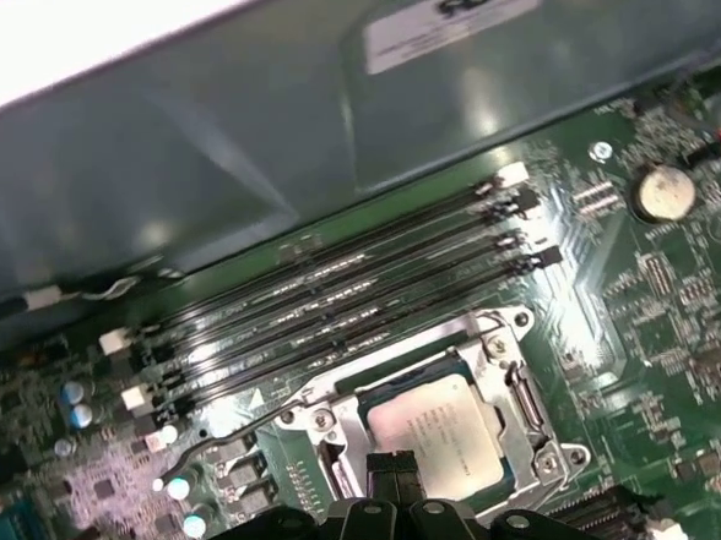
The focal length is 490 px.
<question>which is deeper the shiny cpu cover located at (435,436) or the point at (249,523)</question>
<answer>The shiny cpu cover located at (435,436).</answer>
<question>is the camera less than 0.074 metres away from the point at (646,61)
(Y/N)</question>
<answer>N.</answer>
<question>What's the distance between the point at (673,424) and the shiny cpu cover located at (435,436)?</question>
<answer>Approximately 0.091 metres.</answer>
